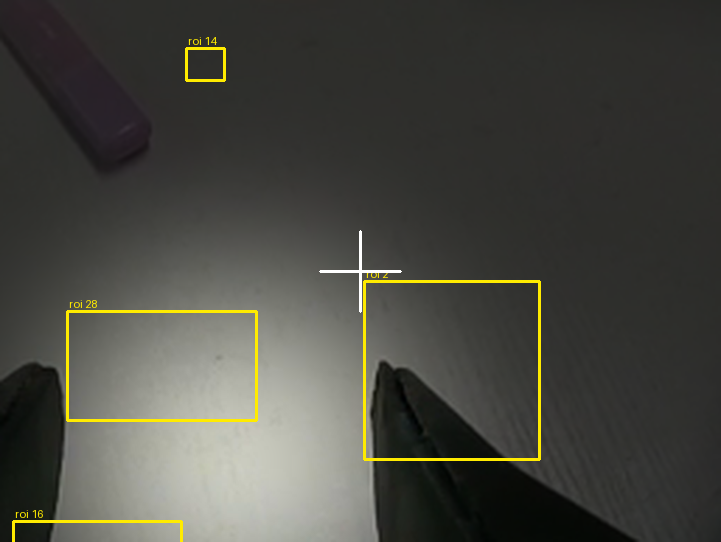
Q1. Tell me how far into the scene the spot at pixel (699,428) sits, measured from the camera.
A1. about 37.6 centimetres

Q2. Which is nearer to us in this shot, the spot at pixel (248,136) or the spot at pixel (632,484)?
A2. the spot at pixel (632,484)

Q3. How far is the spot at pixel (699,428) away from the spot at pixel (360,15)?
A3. about 21.5 centimetres

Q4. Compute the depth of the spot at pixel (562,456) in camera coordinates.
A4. about 37.3 centimetres

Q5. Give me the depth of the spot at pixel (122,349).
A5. about 39.6 centimetres

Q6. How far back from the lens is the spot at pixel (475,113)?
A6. about 43.9 centimetres

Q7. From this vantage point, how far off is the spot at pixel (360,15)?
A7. about 46.5 centimetres

